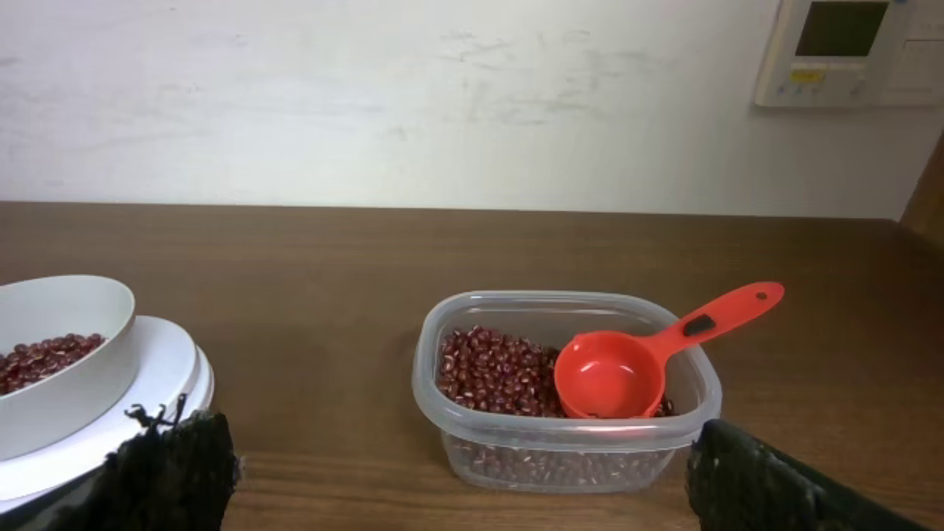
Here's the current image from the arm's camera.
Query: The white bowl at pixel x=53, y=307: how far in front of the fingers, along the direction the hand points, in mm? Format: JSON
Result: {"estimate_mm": 196}
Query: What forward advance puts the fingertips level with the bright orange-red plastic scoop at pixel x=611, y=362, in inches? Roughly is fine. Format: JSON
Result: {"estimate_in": 7}
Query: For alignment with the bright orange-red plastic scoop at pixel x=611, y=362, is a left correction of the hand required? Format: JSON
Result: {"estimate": false}
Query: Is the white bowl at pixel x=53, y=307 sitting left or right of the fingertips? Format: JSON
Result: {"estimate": "left"}
